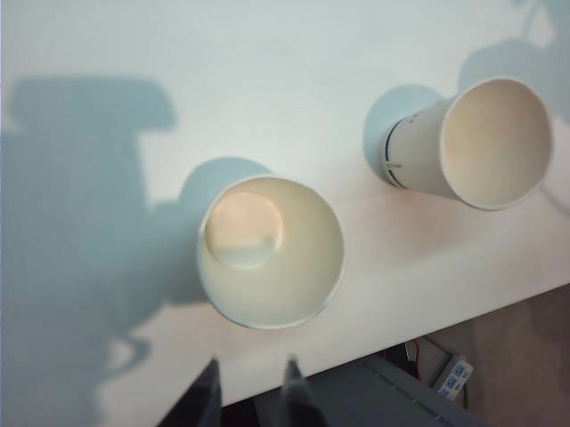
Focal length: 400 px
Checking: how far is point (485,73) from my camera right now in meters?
0.308
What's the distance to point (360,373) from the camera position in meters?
0.839
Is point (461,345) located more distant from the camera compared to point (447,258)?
Yep.
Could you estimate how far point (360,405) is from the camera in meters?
0.730
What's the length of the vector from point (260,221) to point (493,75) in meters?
0.212
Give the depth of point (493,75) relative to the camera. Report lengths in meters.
0.311
